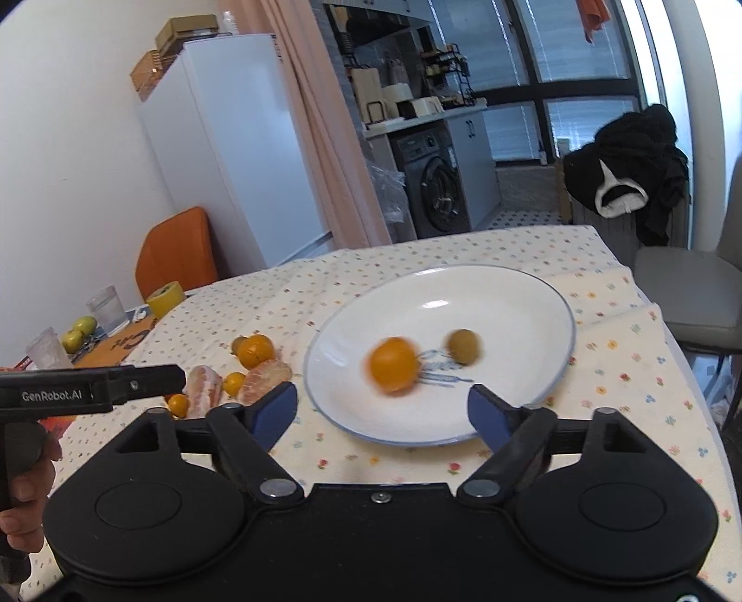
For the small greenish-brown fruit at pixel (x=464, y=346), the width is 0.028 metres.
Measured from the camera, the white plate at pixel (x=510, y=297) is 0.290 metres away.
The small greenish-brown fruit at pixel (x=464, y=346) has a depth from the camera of 0.259 metres.
